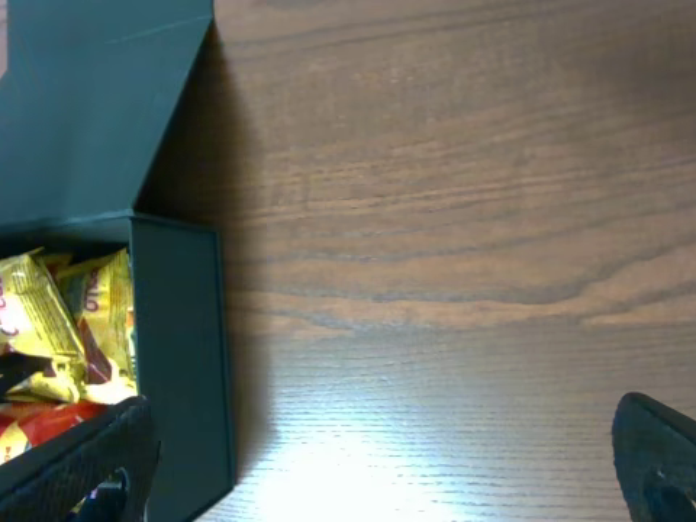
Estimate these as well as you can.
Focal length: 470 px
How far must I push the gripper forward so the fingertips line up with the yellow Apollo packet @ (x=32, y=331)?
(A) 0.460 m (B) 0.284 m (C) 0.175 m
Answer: C
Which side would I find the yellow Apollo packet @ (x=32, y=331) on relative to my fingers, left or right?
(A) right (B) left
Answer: B
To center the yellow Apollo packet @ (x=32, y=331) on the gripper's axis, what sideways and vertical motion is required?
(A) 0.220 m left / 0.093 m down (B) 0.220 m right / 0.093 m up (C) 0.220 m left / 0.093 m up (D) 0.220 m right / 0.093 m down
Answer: A
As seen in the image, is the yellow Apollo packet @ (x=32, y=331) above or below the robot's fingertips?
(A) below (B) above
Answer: B
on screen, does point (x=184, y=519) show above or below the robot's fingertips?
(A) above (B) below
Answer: B
